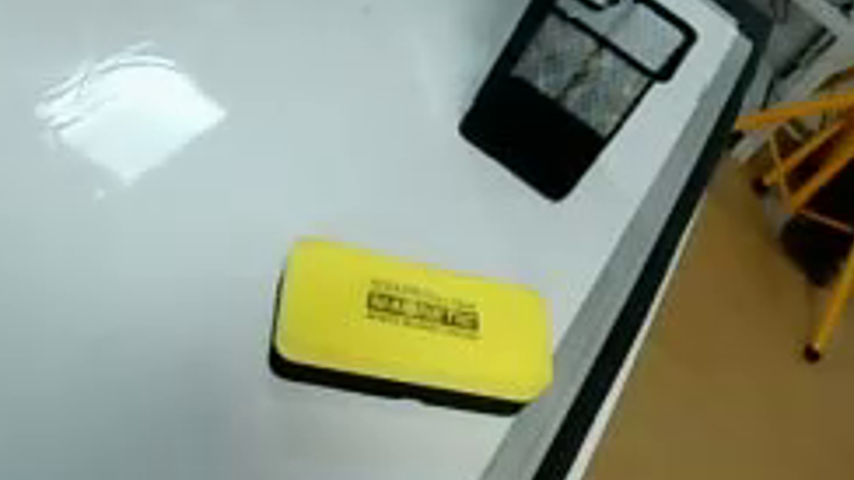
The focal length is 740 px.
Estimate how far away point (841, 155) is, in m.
1.77
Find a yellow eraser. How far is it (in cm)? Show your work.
Location: (376, 324)
Edges: (277, 304), (546, 349)
Size in the image = √((546 − 277)² + (349 − 304)²) = 273 px
Physical size ≈ 10.8 cm
Distance from the camera = focal length × physical size ÷ size in the image = 740 × 10.8 ÷ 273 = 29.3 cm
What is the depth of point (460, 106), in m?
0.40
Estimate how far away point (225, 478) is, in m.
0.24
